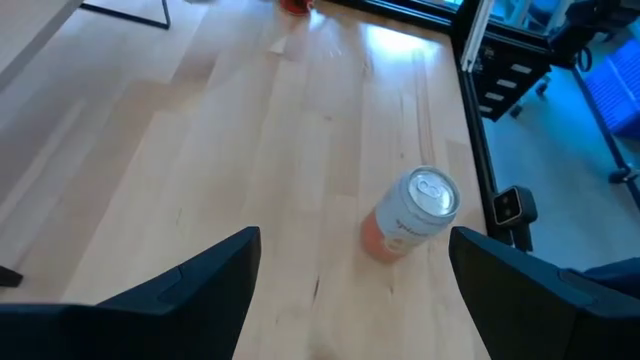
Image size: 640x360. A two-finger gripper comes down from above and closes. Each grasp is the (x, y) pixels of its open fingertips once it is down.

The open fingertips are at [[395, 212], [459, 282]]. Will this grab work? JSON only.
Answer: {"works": false, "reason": "finger_hits_object"}

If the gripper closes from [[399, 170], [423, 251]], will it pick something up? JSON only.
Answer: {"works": true}

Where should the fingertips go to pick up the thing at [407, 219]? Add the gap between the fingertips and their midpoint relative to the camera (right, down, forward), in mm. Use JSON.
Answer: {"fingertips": [[386, 177], [447, 239]], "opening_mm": 86, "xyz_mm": [94, 24, 327]}

